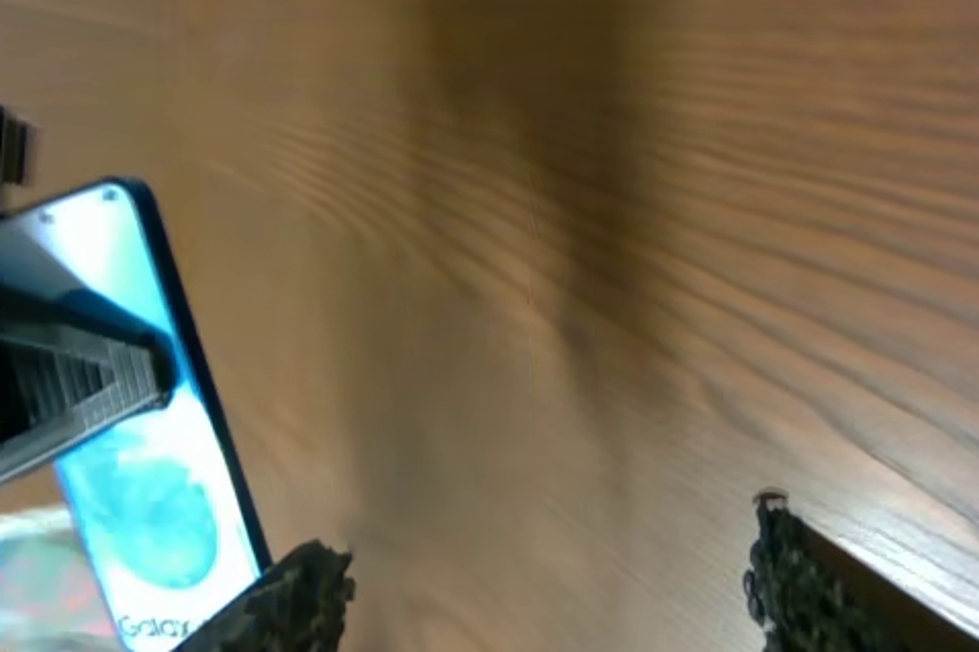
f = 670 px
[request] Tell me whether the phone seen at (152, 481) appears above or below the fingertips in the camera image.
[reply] above
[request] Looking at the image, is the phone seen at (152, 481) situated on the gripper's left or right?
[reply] left
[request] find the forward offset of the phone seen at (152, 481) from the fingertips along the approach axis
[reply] 95 mm
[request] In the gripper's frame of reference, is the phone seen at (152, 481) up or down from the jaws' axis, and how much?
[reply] down 52 mm
